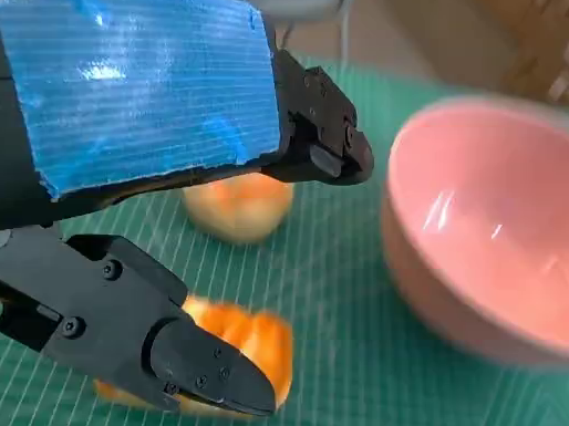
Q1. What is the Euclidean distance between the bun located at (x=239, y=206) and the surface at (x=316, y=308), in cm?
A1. About 8.5 cm

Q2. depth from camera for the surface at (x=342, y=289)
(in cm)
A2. About 30.2 cm

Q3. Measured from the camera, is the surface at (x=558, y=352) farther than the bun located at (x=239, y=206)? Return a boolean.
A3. False

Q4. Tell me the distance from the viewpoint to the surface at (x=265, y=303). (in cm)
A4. About 28.6 cm

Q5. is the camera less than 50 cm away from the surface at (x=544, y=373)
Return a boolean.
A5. True

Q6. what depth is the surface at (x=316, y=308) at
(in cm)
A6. About 29.0 cm

